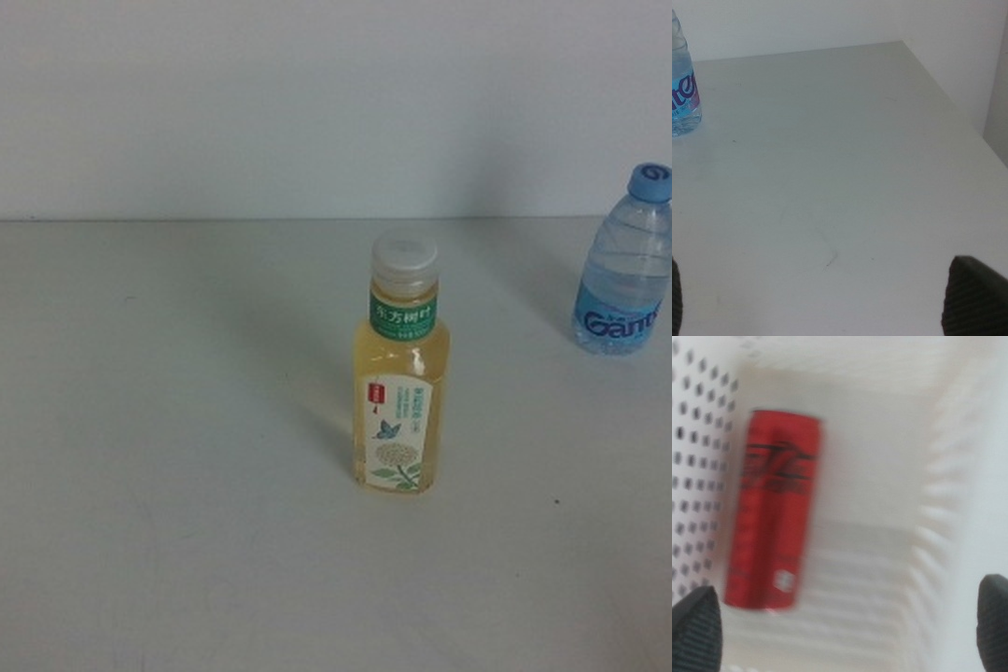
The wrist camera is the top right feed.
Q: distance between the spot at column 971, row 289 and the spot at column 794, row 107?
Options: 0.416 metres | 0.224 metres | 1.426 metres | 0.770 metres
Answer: 0.416 metres
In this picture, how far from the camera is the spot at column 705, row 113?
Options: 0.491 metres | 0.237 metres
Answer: 0.491 metres
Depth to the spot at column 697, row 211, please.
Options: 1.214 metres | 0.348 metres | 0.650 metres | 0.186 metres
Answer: 0.348 metres
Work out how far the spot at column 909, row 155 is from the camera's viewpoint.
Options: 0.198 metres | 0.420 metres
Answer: 0.420 metres
